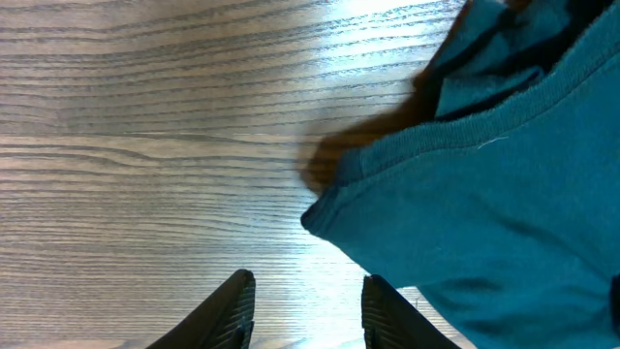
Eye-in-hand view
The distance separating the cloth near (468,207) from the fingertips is 0.118 m.
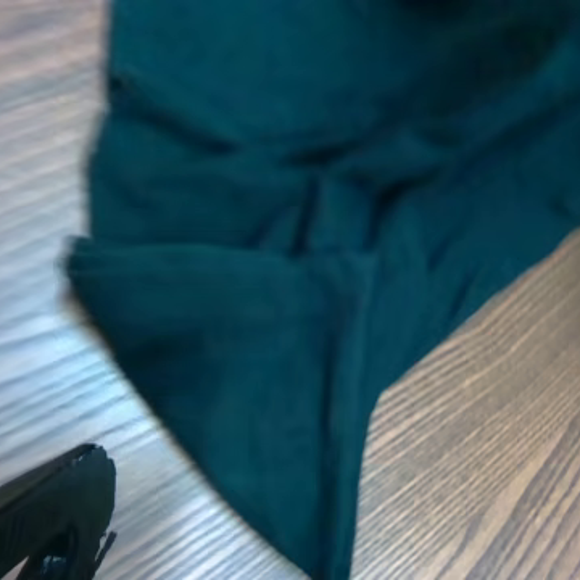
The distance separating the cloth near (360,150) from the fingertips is 0.204 m.
